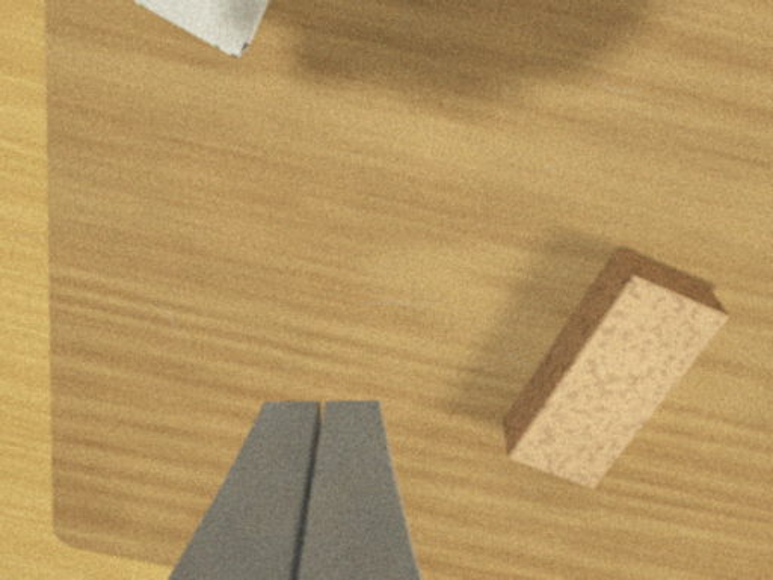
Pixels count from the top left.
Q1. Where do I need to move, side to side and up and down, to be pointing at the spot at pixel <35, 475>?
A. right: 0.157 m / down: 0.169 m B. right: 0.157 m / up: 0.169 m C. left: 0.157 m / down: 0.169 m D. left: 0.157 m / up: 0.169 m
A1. C.

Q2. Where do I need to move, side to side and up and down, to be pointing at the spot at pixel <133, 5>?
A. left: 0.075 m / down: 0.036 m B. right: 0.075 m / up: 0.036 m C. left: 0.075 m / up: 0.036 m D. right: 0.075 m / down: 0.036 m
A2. C.

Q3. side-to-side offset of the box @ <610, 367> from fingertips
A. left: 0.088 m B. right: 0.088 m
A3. B.

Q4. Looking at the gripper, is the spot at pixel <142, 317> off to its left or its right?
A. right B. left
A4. B.

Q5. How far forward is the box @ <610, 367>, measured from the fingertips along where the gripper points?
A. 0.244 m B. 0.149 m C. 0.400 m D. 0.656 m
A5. B.

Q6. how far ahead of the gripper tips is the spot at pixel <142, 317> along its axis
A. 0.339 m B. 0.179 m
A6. B.

